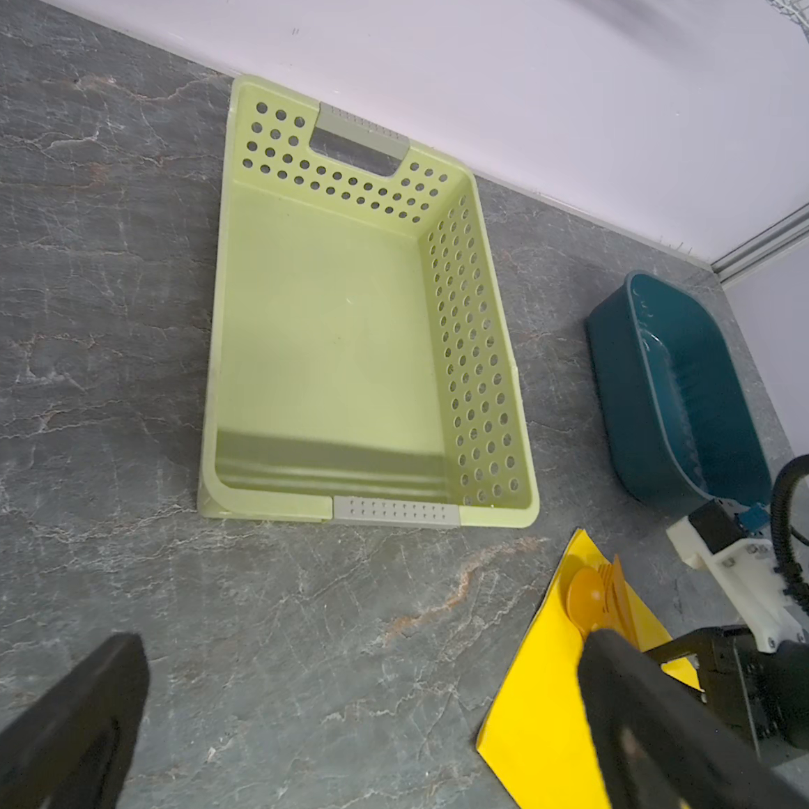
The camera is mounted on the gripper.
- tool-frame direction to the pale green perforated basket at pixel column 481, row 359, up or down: down
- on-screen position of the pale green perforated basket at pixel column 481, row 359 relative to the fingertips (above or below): above
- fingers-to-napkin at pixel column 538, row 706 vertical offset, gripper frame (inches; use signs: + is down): +9.9
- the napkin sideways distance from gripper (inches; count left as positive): -5.3
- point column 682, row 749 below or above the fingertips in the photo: below
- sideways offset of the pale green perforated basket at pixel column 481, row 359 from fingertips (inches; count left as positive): -4.0
